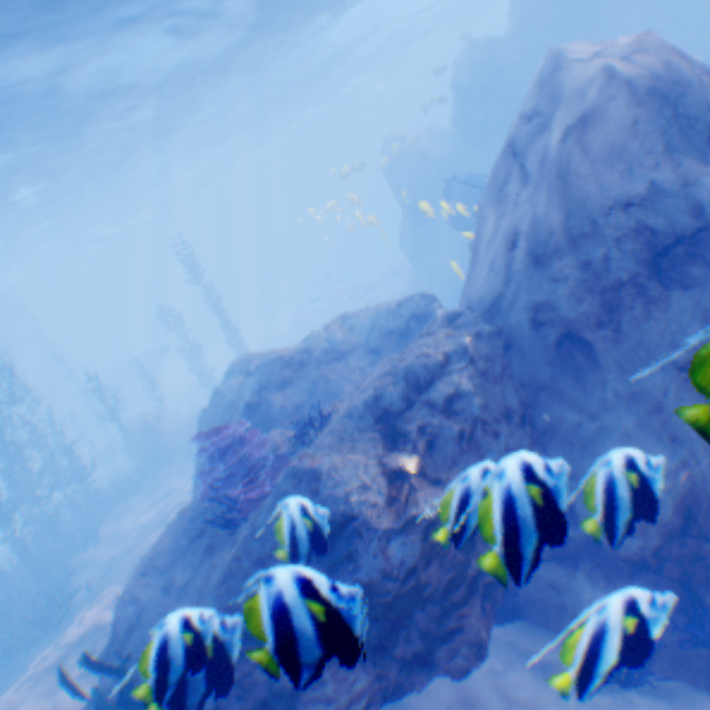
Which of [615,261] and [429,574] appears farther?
[615,261]

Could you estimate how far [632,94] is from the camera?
7476 mm

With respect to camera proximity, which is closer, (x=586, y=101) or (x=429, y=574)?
(x=429, y=574)

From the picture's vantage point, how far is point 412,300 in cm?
1277

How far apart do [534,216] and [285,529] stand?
4282 mm

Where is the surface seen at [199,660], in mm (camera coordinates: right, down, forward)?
(-782, 1492, 4192)

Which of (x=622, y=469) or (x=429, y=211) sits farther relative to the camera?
(x=429, y=211)

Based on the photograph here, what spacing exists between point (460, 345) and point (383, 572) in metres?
2.32

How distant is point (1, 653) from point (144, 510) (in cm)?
654

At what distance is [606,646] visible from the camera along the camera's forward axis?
14.1ft

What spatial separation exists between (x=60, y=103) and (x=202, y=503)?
1979 centimetres

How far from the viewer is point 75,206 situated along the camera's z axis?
151 ft

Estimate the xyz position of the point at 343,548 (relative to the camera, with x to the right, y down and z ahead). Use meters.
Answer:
(-0.09, 1.41, 6.16)

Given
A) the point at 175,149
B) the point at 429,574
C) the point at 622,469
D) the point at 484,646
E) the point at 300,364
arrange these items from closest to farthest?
the point at 622,469
the point at 429,574
the point at 484,646
the point at 300,364
the point at 175,149

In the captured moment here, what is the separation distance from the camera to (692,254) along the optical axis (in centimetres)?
722

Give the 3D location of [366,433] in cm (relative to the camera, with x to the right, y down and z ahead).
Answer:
(11, 65, 714)

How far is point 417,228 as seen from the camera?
108 ft

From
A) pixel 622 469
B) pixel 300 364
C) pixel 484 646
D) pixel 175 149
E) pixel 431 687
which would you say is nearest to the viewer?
pixel 622 469

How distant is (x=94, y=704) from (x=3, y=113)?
1965 centimetres

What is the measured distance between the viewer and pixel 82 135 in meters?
30.3

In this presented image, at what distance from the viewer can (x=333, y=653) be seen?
2710mm

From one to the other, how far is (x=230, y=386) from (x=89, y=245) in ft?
202

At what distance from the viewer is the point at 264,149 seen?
68491mm
